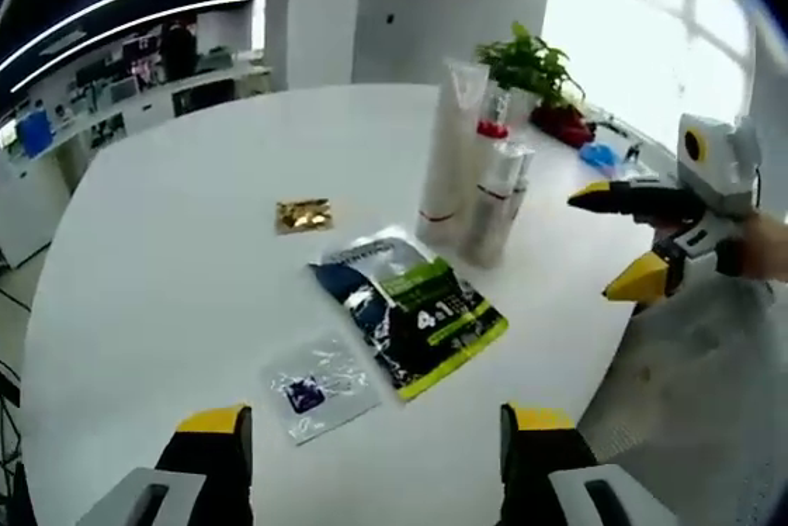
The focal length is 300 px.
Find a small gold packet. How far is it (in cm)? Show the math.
Location: (302, 215)
Edges: (275, 218), (331, 214)
Apparent span = sqrt((331 - 275)^2 + (218 - 214)^2) = 56 px
Actual span ≈ 6.5 cm
Depth = focal length * actual span / apparent span = 300 * 6.5 / 56 = 34.8 cm
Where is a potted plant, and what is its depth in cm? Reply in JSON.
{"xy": [527, 68], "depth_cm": 65.0}
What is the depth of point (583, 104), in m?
1.04
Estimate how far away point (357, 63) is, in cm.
275.4
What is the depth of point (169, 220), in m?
0.32
